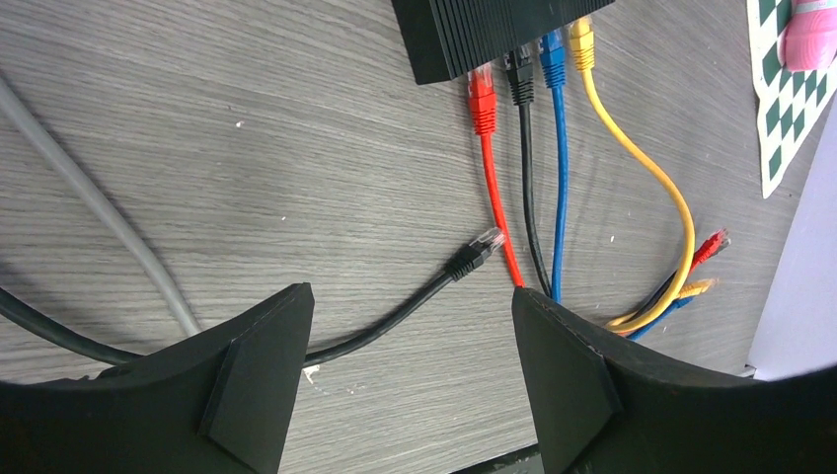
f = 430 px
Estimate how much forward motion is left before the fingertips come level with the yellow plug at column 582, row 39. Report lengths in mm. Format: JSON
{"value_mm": 182}
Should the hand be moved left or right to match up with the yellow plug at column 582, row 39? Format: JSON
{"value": "right"}
